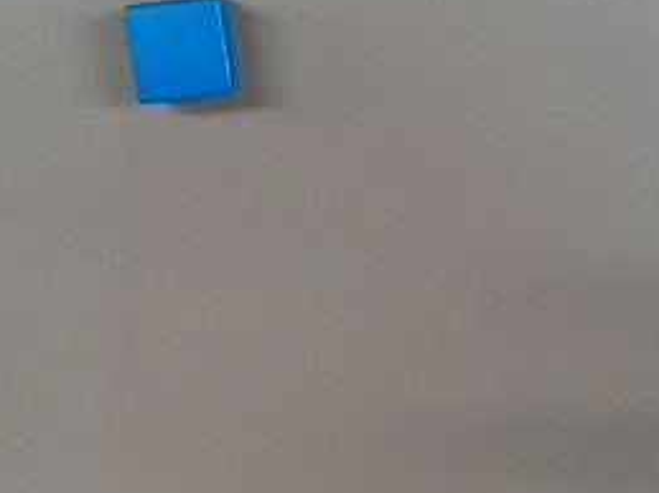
> How far should the jaws open to grab the blue block located at <181, 39>? Measure in centimeters.
5.2 cm.
> What's the distance from my viewpoint to the blue block located at <181, 39>? Measure in centimeters.
49.5 cm.
